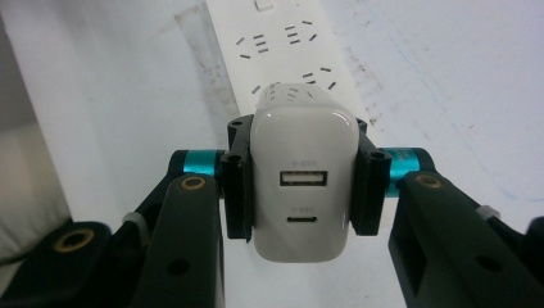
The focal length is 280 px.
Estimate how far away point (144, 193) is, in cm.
21.5
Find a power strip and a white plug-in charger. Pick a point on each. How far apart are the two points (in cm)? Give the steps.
Power strip: at (279, 45), depth ≈ 20.9 cm
White plug-in charger: at (304, 128), depth ≈ 8.3 cm
Offset in the image plane ≈ 7.4 cm
Depth offset = 20.9 - 8.3 = 12.6 cm
Distance = √(offset in the image plane² + depth offset²) = √(7.4² + 12.6²) = 14.6 cm
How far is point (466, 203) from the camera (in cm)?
6.8
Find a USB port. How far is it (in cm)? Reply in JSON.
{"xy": [291, 177], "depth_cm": 8.9}
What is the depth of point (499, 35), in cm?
24.4
